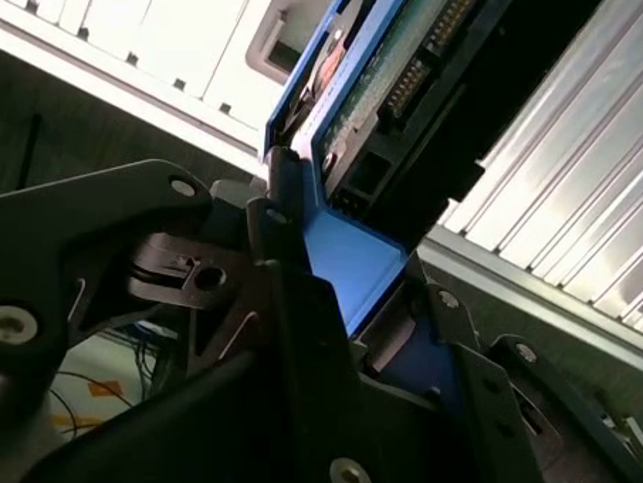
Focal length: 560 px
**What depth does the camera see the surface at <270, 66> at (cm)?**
39.9 cm

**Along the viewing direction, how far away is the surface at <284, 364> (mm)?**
80 mm

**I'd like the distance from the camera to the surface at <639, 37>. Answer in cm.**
44.1 cm

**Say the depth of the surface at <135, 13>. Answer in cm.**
41.2 cm

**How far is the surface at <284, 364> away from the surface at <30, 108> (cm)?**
136.6 cm

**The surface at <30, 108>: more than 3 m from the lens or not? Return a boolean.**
false

